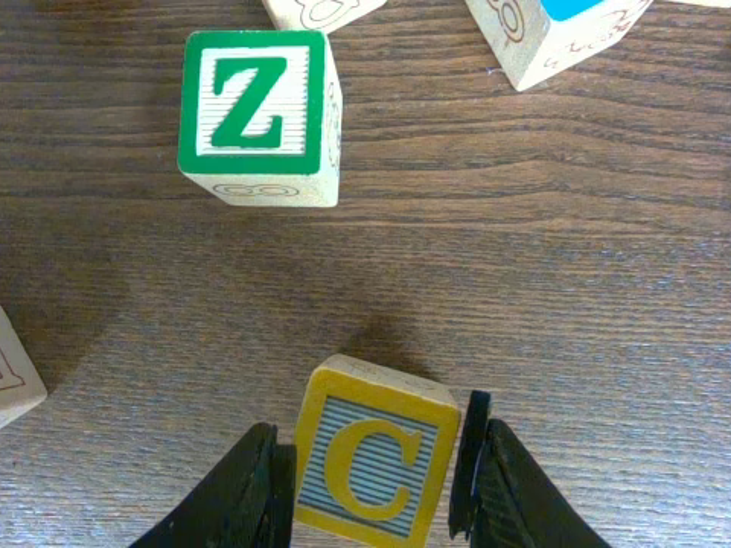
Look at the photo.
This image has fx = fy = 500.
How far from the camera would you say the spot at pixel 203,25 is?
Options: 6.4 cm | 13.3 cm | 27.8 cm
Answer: 13.3 cm
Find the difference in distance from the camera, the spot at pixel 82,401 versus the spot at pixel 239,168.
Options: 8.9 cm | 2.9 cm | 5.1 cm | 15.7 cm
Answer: 2.9 cm
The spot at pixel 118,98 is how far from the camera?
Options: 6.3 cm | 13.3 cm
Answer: 13.3 cm
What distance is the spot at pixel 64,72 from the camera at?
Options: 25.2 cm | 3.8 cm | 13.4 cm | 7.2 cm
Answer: 13.4 cm
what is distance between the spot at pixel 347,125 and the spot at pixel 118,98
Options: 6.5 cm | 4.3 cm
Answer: 6.5 cm
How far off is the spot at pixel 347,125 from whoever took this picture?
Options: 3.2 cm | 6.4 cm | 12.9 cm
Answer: 12.9 cm
